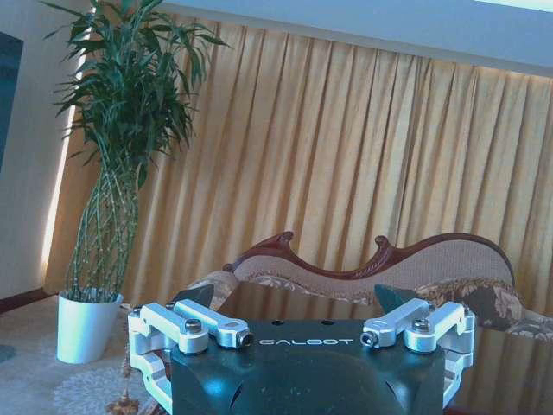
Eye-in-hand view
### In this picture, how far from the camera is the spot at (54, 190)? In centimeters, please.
Approximately 255.2 cm

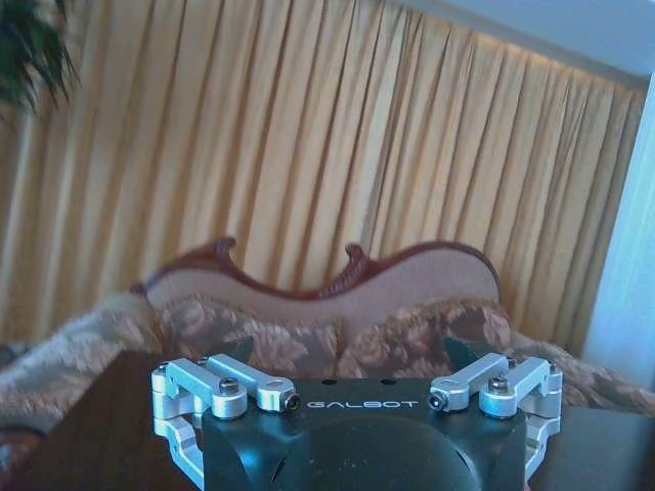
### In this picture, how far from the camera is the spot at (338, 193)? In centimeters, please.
Approximately 229.7 cm

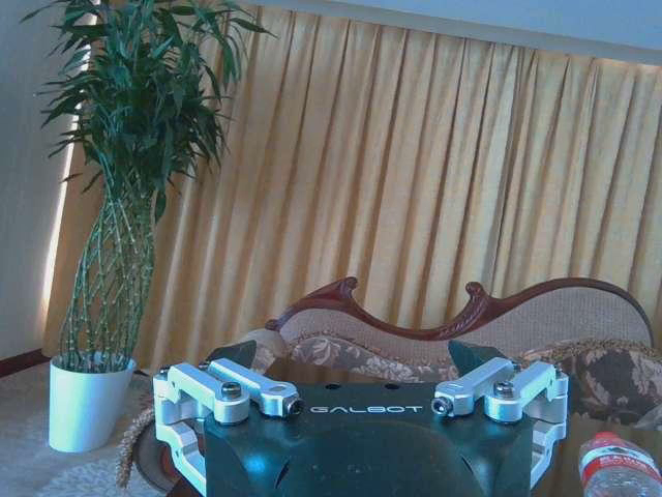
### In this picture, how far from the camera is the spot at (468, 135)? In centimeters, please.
Approximately 232.6 cm

